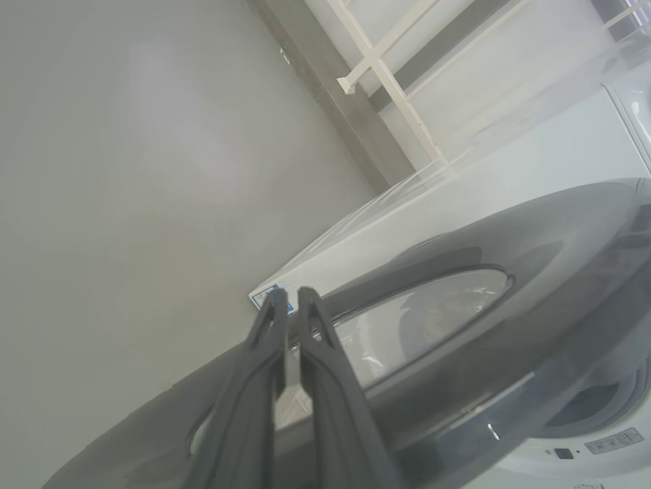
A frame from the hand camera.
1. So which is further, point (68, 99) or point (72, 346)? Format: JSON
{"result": "point (68, 99)"}
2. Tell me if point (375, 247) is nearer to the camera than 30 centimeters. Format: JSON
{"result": false}
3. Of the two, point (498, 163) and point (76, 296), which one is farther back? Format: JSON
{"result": "point (76, 296)"}
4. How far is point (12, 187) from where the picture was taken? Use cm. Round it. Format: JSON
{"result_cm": 58}
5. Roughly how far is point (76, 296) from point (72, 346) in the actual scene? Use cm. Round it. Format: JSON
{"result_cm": 9}
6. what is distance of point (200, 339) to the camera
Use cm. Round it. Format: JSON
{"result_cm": 69}
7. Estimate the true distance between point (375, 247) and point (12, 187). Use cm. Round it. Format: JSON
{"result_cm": 68}
